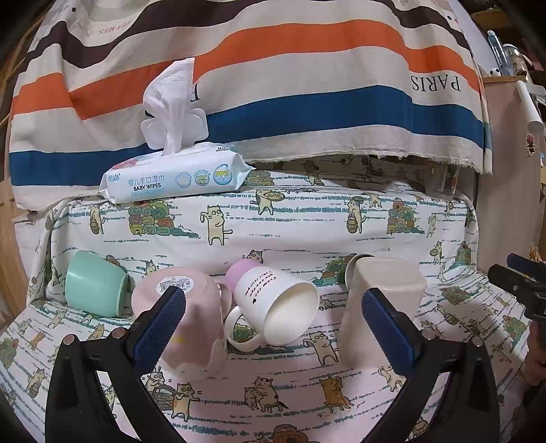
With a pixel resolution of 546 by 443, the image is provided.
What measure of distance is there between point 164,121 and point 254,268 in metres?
0.234

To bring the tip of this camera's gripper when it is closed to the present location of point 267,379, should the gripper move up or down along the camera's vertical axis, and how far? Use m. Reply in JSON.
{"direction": "down", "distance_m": 0.113}

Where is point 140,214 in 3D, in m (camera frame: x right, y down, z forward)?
(-0.184, -0.019, 0.253)

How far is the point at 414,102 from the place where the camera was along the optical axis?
292 millimetres

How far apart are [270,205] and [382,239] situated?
191mm

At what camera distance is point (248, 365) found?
0.181 m

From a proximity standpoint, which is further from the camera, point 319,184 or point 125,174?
point 319,184

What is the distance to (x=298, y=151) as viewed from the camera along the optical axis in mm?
336

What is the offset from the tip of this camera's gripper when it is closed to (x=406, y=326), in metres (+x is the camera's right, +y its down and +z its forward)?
(0.056, 0.006, -0.064)

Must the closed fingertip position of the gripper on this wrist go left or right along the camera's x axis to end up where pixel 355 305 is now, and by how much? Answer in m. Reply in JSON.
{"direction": "right", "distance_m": 0.076}

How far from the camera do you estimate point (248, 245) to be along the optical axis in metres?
0.277

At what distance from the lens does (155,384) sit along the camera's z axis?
5.43 inches

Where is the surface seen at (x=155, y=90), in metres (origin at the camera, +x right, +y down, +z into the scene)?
(-0.156, -0.184, 0.204)

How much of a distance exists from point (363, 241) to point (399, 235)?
8.4cm

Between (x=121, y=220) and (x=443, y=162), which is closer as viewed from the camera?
(x=121, y=220)

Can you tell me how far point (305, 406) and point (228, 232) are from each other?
0.219m

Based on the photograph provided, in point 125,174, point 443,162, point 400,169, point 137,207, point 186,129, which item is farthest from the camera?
point 400,169

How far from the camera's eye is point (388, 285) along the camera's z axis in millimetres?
147

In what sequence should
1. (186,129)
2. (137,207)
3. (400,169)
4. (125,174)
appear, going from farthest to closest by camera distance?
(400,169)
(186,129)
(137,207)
(125,174)

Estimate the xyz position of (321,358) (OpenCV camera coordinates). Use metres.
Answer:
(0.054, 0.140, 0.189)

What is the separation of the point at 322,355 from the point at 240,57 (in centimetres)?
43.1

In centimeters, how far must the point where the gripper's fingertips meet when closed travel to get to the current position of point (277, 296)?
6.6

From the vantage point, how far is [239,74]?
0.268m

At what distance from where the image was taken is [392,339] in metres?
0.068

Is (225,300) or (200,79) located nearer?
(225,300)

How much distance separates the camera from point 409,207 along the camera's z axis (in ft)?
1.028

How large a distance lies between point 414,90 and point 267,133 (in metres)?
0.325
